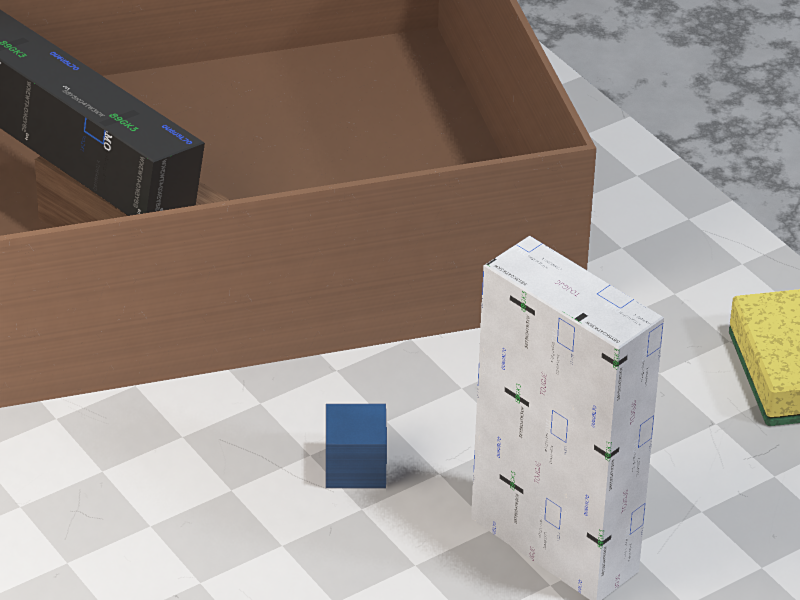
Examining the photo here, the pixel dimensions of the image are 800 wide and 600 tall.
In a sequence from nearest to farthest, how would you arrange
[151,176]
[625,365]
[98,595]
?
[625,365]
[98,595]
[151,176]

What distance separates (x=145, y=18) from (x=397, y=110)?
171 mm

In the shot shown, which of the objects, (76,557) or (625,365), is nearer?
(625,365)

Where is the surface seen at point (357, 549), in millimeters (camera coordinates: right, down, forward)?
(-23, 134, 1664)

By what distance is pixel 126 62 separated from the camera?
1985 mm

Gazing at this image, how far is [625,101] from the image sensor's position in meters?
3.240

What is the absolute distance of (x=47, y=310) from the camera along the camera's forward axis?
67.31 inches

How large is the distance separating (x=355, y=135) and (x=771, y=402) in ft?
1.163

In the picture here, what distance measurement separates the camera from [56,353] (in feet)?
5.679

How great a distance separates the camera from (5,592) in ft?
5.360

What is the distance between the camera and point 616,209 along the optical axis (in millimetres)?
1896

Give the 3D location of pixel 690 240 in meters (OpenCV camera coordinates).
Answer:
(0.176, -0.036, 1.874)

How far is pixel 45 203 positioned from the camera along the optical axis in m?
1.859

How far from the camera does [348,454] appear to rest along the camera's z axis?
1.684 meters

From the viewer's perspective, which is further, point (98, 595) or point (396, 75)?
point (396, 75)

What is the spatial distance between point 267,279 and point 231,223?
0.049 m

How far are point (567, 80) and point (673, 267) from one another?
0.648 ft
